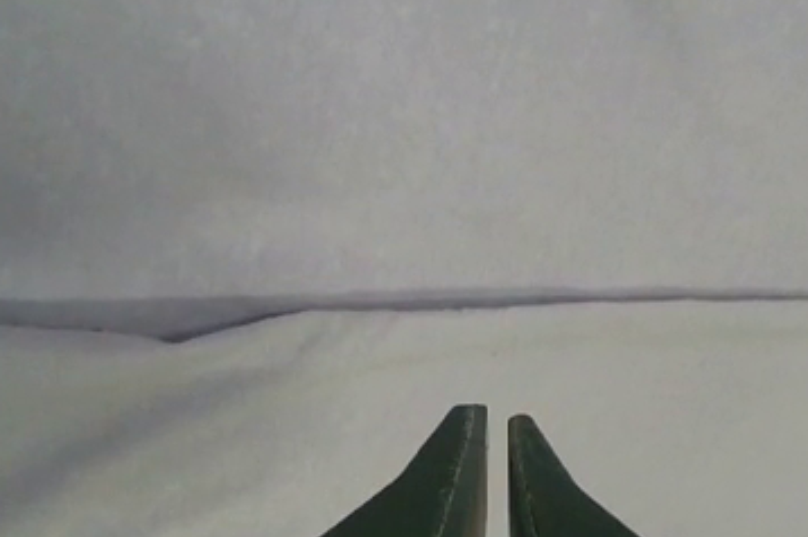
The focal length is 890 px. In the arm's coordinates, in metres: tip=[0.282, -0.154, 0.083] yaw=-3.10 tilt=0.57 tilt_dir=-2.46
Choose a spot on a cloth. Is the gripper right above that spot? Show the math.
Cloth: at (759, 434)
Where the gripper would land: (358, 260)
Gap right in the picture: about 0.134 m
Gap up in the picture: about -0.098 m
Picture right, in the arm's axes = (cos(yaw), sin(yaw)) = (cos(-3.10), sin(-3.10)) = (-0.999, -0.042)
Picture up, in the arm's axes = (-sin(yaw), cos(yaw)) = (0.042, -0.999)
Move = gap right * picture right + gap up * picture up = 0.134 * (-0.999, -0.042) + (-0.098) * (0.042, -0.999) = (-0.138, 0.092) m
New position = tip + move = (0.282, -0.154) + (-0.138, 0.092) = (0.144, -0.062) m
Length of the move = sqrt((-0.138)^2 + 0.092^2) = 0.166 m
Lined up (within 0.02 m)? 0.166 >= 0.02, so no
